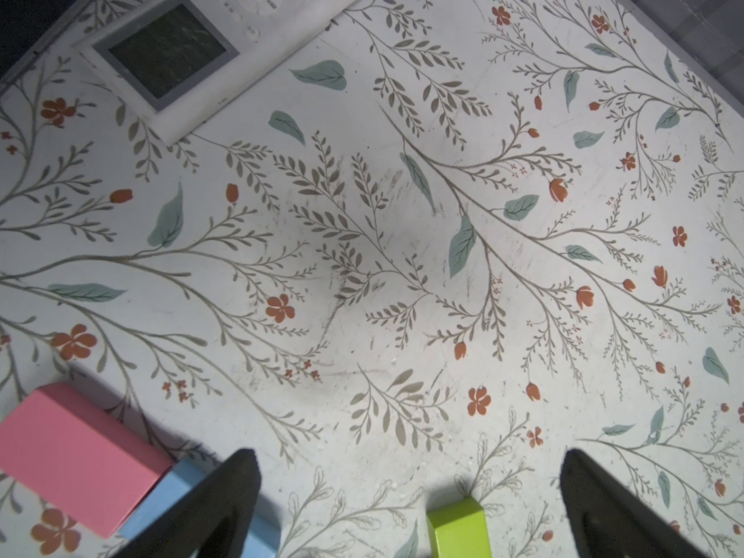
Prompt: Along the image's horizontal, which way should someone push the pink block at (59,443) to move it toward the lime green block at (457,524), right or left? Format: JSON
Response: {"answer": "right"}

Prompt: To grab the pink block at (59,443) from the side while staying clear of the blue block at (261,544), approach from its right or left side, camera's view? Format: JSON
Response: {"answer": "left"}

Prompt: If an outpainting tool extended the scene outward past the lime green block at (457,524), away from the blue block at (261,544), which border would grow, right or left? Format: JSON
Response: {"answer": "right"}

